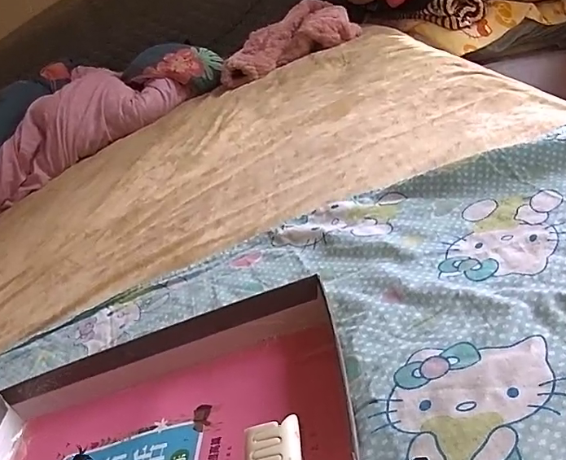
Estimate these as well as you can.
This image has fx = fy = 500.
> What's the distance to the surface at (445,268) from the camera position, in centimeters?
approx. 35.3 centimeters
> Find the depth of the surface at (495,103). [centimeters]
approx. 60.8 centimeters
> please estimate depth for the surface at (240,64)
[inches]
approx. 53.2 inches
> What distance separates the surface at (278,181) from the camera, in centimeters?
approx. 63.8 centimeters
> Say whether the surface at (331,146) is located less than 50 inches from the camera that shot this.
yes
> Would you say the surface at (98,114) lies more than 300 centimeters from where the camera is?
no
